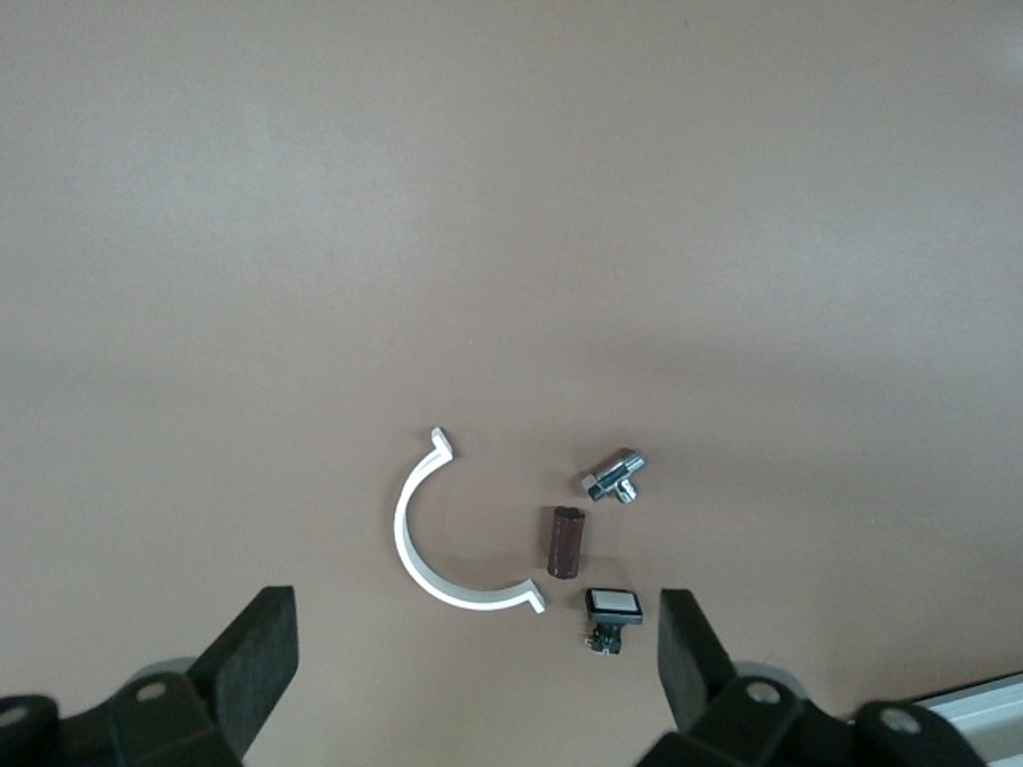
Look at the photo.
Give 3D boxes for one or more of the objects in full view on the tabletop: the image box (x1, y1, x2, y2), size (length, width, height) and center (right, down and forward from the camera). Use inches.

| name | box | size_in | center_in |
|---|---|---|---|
| silver metal fitting | [582, 449, 646, 503] | [1.9, 1.9, 0.8] | [3.7, 3.2, 22.4] |
| dark brown cylinder | [547, 507, 585, 580] | [2.5, 1.1, 0.9] | [2.0, 5.8, 22.8] |

